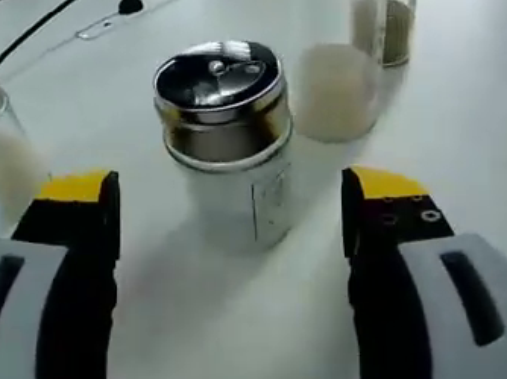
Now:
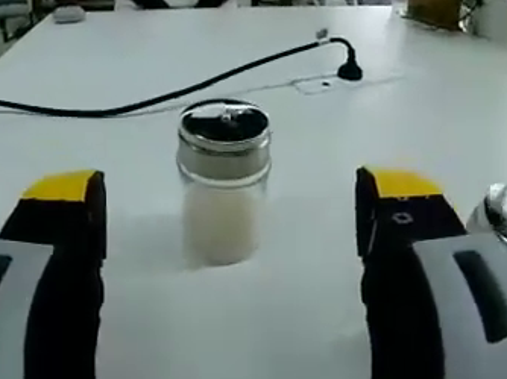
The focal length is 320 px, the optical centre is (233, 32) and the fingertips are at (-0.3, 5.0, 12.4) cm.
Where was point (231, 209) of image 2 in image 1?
out of view
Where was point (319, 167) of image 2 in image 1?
[102, 100]
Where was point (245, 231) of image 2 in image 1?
[25, 173]
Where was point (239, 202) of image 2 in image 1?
out of view
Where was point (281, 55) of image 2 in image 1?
[54, 12]
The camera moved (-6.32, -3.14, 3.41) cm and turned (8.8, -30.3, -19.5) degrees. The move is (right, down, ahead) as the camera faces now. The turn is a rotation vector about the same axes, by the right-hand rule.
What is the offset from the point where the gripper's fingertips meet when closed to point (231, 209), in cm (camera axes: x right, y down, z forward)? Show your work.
Match in image 1: out of view, so can't triangulate
Depth by eye ≈ 13.5 cm
Right of the camera ≈ -0.1 cm
Down from the camera ≈ 8.4 cm
Offset = (right, down, depth) − fingertips = (-0.1, 8.4, 13.5) − (-0.3, 5.0, 12.4) = (0.2, 3.4, 1.1) cm
Would the fingertips close on that exact spot? no
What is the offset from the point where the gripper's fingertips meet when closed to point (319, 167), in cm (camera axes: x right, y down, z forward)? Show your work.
Match in image 1: (102, 100)
Lens distortion: too large to triangulate
Depth by eye ≈ 23.8 cm
Right of the camera ≈ 7.1 cm
Down from the camera ≈ 11.0 cm
Offset = (right, down, depth) − fingertips = (7.1, 11.0, 23.8) − (-0.3, 5.0, 12.4) = (7.4, 6.0, 11.4) cm
Would the fingertips close on that exact spot? no
